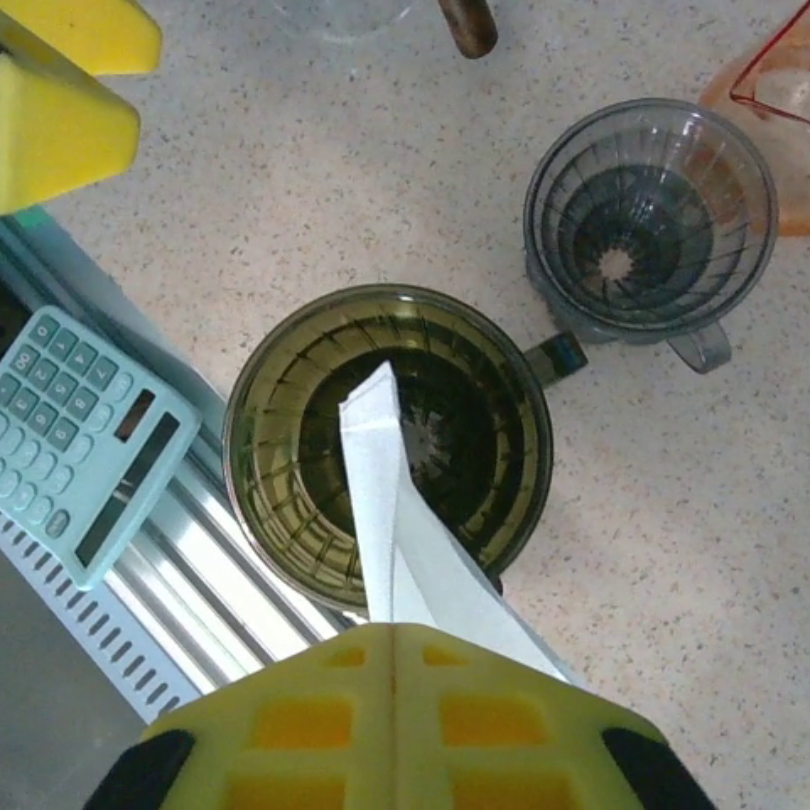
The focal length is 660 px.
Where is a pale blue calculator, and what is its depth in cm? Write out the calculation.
Pixel: (73, 437)
Edges: (15, 520), (130, 359)
Apparent size = sqrt((130 - 15)^2 + (520 - 359)^2) = 198 px
True size: about 11.7 cm
Distance = focal length * true size / apparent size = 660 * 11.7 / 198 = 39.0 cm
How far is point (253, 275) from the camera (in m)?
0.399
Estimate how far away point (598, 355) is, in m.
0.366
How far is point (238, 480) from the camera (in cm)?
22.1
